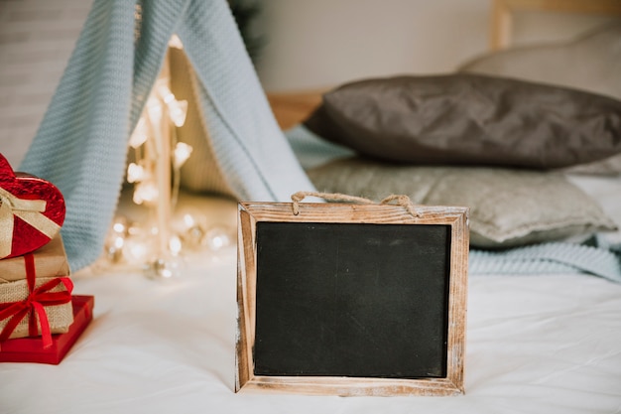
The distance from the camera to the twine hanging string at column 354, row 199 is 0.976 m.
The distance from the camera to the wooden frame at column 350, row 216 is 0.964 m.
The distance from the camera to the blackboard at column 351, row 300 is 0.974 m.
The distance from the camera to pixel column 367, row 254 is 0.975 m.
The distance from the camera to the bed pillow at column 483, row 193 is 1.394 m.
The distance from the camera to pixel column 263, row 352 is 0.961 m.
